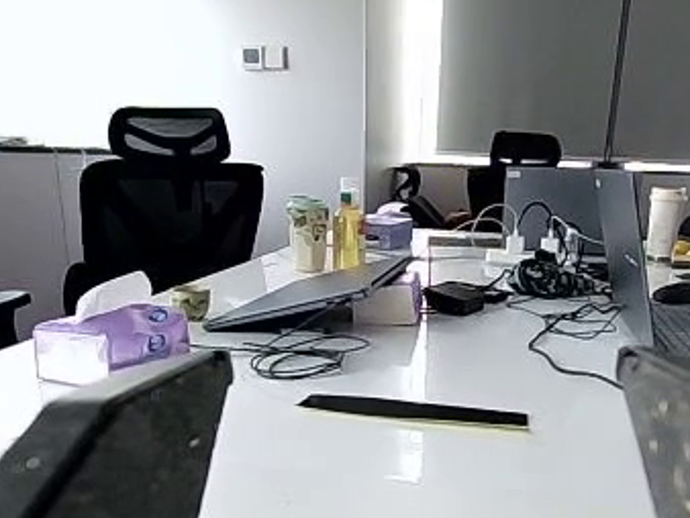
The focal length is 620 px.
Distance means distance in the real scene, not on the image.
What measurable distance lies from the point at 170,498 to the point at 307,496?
1.218ft

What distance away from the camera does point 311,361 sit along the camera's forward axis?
0.720 meters

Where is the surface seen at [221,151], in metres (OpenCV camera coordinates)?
(-0.323, -0.282, 1.794)

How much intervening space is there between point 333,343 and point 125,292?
0.237m

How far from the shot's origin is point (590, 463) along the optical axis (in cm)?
45.7

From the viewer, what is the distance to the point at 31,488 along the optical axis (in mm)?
64

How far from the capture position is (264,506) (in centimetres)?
42.0

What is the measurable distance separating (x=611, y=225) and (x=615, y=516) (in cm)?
57.0

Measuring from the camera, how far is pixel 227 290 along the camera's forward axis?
3.590 feet

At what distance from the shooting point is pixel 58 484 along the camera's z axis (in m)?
0.065

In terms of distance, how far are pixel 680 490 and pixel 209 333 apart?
2.614 ft

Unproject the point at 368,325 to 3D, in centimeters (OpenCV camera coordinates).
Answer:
(3.3, 9.3, 86.9)

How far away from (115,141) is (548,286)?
1277 millimetres

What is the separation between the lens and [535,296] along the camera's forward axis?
1.037 metres

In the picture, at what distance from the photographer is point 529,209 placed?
140.2 centimetres

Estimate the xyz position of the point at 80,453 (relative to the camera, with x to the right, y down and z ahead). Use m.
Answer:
(-0.027, 0.021, 0.069)

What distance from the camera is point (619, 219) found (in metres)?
0.800

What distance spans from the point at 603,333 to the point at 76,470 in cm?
85.1
